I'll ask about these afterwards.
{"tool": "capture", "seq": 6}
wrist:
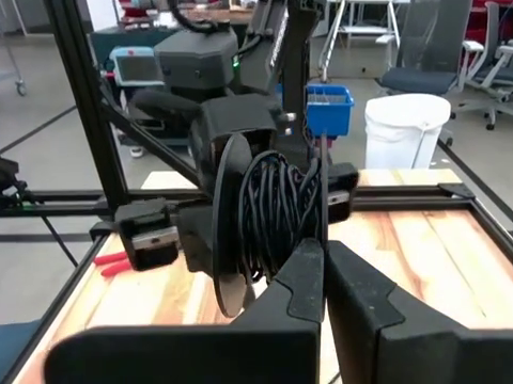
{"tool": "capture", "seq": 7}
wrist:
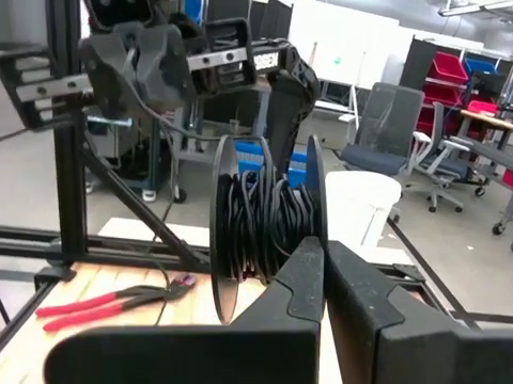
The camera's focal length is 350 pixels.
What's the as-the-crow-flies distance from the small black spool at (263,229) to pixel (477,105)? 438 cm
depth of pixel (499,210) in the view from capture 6 196 cm
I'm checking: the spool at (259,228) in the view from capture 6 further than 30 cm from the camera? No
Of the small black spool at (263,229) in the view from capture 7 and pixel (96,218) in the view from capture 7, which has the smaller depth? The small black spool at (263,229) in the view from capture 7
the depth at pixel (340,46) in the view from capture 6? 512 cm
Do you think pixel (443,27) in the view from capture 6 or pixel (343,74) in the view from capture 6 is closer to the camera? Pixel (443,27) in the view from capture 6
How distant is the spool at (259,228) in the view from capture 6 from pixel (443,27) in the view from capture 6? 312 cm
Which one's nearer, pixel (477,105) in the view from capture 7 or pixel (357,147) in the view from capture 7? Pixel (357,147) in the view from capture 7
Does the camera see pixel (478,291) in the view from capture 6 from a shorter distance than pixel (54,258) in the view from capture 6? Yes
